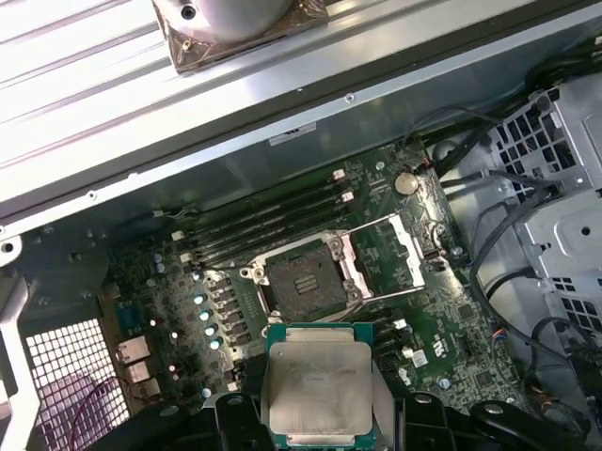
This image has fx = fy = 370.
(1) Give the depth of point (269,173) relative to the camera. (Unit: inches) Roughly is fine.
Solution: about 12 in
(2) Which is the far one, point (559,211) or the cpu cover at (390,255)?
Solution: the cpu cover at (390,255)
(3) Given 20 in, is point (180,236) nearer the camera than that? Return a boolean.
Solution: true
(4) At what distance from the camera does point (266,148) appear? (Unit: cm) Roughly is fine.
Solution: about 24 cm
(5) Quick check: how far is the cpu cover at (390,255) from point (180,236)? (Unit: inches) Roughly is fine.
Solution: about 7 in
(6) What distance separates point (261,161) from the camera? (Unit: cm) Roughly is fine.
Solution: about 26 cm
